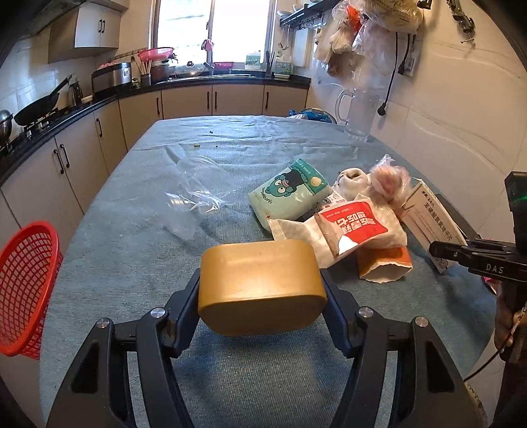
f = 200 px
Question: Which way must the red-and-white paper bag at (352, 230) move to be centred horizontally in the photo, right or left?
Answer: left

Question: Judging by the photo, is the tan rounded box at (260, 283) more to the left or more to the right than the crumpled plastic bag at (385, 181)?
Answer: left

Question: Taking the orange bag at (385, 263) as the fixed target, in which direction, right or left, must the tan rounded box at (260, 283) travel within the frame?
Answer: right

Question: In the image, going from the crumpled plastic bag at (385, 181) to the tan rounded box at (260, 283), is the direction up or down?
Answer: down

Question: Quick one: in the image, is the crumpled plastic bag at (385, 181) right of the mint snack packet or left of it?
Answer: right

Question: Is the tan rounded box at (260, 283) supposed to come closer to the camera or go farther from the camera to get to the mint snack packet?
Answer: farther

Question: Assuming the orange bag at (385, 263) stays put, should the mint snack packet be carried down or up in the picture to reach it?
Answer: down

